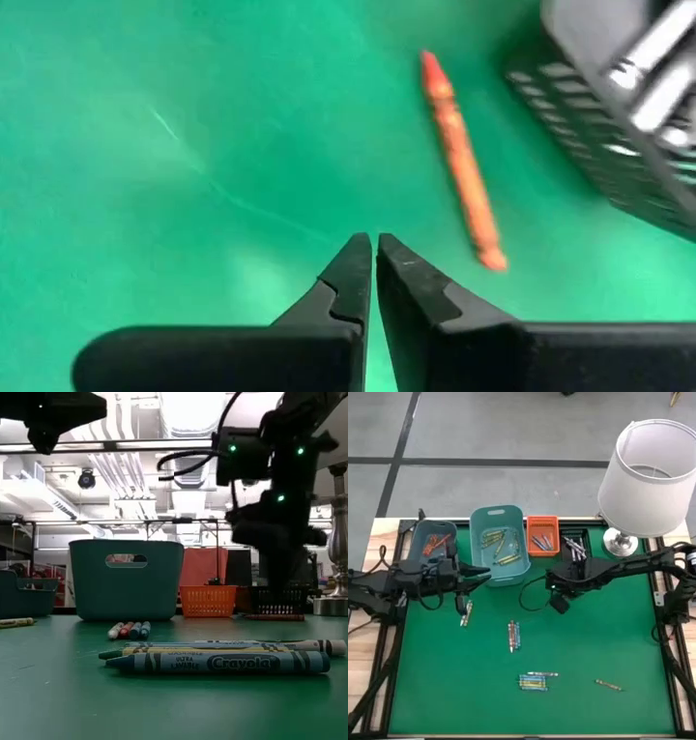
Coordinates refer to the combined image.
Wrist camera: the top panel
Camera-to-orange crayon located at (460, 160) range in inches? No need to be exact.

Estimated at 6 inches.

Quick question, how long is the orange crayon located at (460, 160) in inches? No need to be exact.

It measures roughly 4 inches.

